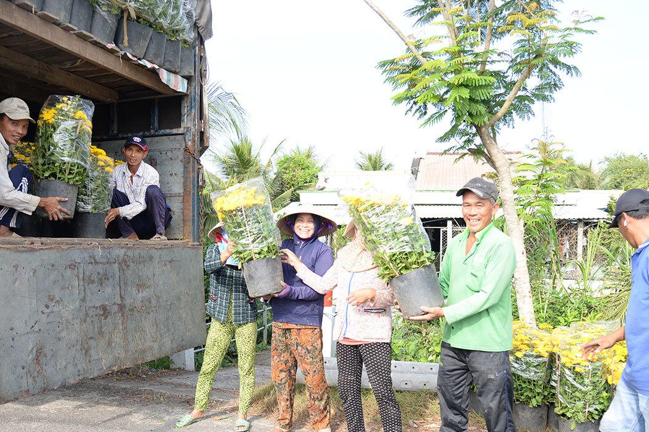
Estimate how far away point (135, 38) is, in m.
4.48
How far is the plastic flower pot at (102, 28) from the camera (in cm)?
424.6
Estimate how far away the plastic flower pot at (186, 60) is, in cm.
511.7
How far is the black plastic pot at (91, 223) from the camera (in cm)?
462.1
